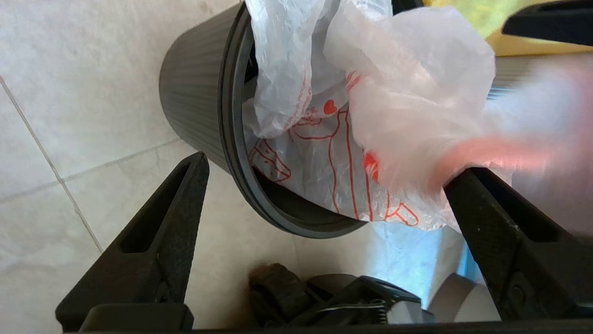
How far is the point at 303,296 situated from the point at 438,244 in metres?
0.783

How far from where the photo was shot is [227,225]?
1.736 ft

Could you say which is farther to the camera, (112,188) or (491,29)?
(491,29)

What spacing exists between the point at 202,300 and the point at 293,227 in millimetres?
380

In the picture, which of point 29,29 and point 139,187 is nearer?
point 29,29

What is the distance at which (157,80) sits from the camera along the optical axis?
0.411 m

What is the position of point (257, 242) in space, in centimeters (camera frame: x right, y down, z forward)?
(-7.6, 14.0, 58.1)

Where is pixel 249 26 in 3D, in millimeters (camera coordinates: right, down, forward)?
(-30, -92, 192)

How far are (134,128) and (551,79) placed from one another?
765 millimetres

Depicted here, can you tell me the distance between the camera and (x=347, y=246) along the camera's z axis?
764 millimetres

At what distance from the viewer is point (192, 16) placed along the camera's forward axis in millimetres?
420

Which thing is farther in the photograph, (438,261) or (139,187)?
(438,261)

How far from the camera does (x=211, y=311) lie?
556mm

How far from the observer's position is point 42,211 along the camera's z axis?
0.367 metres

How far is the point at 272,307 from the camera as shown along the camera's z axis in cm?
51.1

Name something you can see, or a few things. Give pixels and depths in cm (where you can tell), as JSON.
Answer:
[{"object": "bin", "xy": [195, 92], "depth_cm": 28.2}, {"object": "bag", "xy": [394, 92]}]

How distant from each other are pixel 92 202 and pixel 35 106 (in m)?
0.130

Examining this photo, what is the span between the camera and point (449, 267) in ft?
4.004
